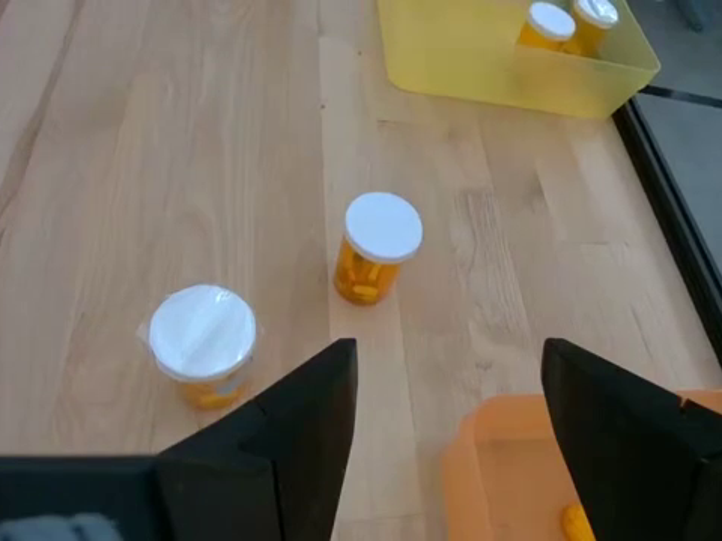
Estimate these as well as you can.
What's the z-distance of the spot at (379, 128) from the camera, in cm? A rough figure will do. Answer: Approx. 40 cm.
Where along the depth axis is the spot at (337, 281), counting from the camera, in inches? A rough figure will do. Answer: Approx. 12 in.
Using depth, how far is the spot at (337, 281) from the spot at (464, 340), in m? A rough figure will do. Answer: Approx. 0.09 m.
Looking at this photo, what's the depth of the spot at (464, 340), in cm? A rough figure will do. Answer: Approx. 32 cm.
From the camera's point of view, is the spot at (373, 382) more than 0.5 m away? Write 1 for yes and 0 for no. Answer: 0
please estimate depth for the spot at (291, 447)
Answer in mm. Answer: Approx. 64 mm.
